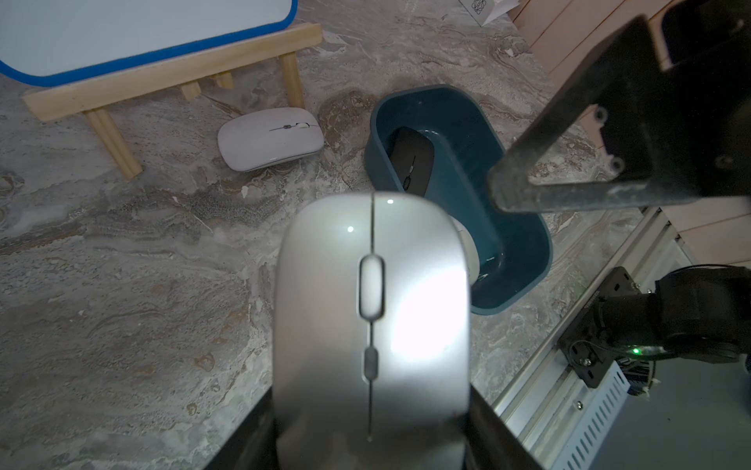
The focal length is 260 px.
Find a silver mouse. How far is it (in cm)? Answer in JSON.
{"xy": [371, 387], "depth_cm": 6.5}
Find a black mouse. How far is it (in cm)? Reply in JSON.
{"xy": [413, 154], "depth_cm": 32.7}
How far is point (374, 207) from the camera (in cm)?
7.0
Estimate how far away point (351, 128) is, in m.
0.336
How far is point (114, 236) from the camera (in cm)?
22.9
